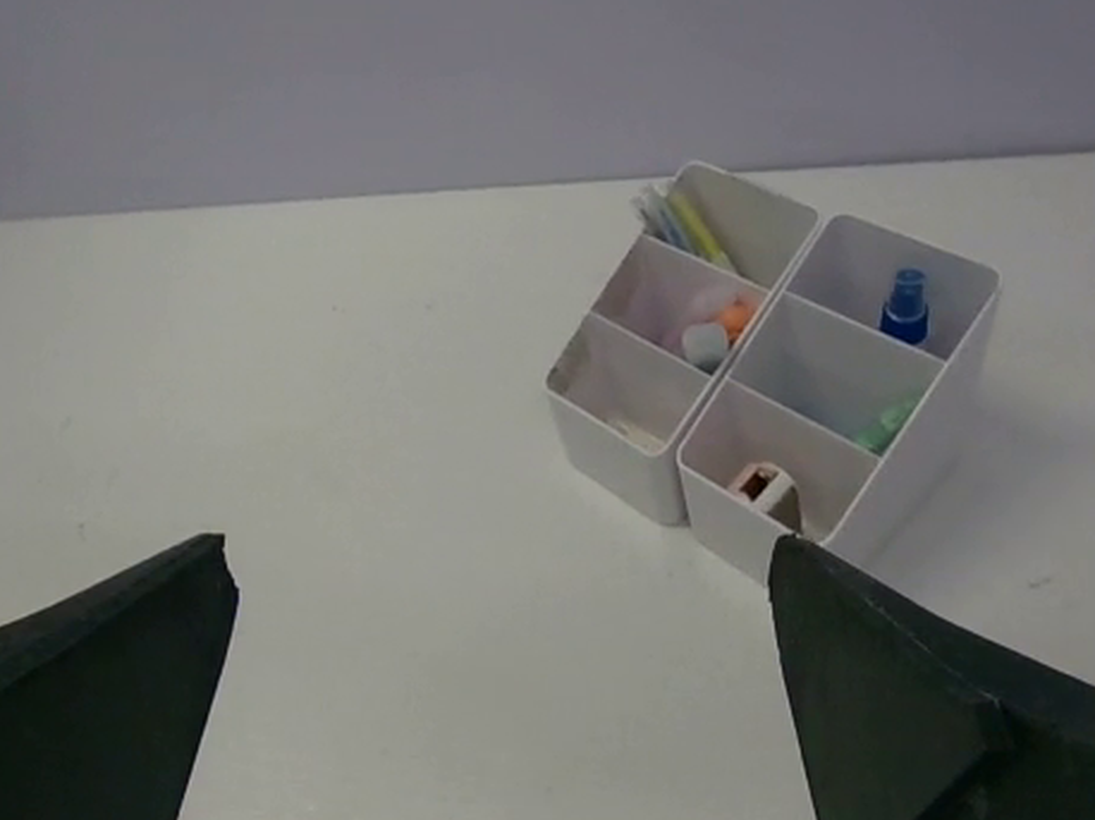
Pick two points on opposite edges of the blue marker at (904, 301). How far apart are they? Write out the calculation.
Real span ≈ 3.8 cm
Edges: (904, 268), (904, 343)
Span in pixels = 343 - 268 = 75 px
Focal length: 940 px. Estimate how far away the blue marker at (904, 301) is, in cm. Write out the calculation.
Distance from the camera = focal length * real span / span in pixels = 940 * 3.8 / 75 = 47.6 cm
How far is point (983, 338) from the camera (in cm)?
45.6
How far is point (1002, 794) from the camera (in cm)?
7.5
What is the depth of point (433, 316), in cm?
70.7
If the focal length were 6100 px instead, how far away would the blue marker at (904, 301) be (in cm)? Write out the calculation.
Distance from the camera = focal length * real span / span in pixels = 6100 * 3.8 / 75 = 309.1 cm
